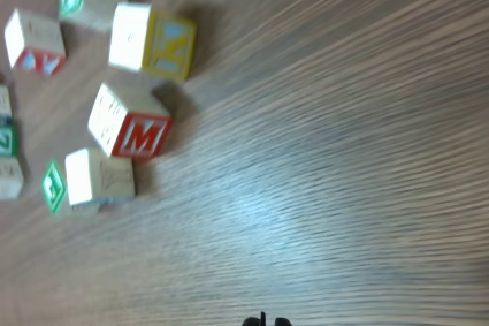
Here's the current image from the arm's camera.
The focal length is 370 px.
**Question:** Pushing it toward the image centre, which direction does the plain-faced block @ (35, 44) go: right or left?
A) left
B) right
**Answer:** B

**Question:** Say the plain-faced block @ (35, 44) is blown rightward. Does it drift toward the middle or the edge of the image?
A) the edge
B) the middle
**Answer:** B

